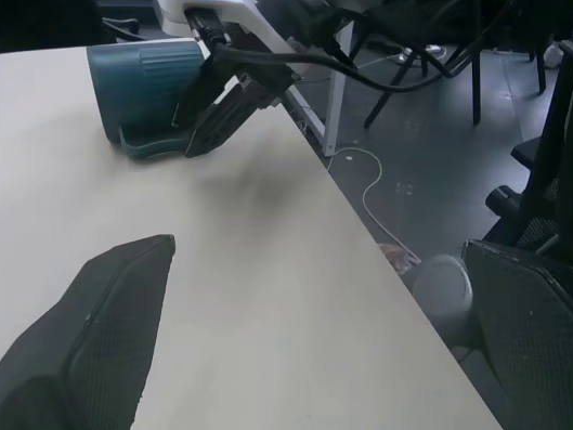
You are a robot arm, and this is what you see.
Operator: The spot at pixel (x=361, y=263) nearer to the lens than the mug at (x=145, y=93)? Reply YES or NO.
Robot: YES
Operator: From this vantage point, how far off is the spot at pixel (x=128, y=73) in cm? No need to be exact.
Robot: 37 cm
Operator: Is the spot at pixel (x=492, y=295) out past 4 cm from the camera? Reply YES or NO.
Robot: YES
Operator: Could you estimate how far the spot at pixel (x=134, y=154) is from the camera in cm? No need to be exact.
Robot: 39 cm
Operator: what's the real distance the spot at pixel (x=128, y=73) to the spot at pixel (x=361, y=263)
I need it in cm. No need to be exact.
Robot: 26 cm
